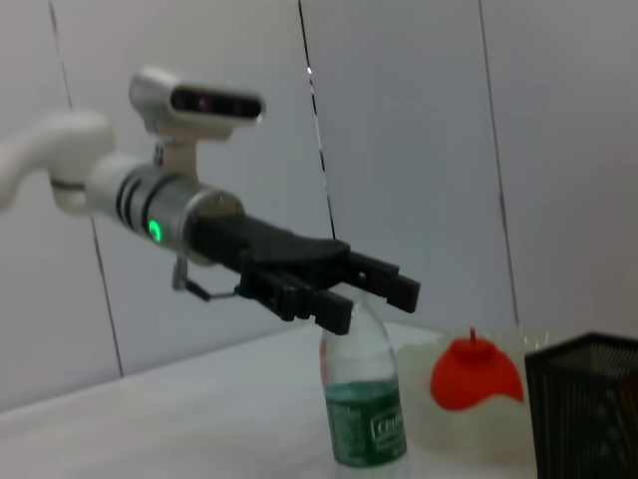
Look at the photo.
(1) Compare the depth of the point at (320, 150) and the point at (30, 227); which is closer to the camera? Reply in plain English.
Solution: The point at (30, 227) is closest.
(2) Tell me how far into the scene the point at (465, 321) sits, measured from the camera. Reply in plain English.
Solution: Roughly 85.7cm.
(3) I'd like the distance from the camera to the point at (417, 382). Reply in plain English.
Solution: It's 62.0cm away.
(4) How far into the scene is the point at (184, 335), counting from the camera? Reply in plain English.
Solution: Estimated at 97.5cm.
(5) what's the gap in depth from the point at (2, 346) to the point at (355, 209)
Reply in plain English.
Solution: It's 17.9cm deeper.
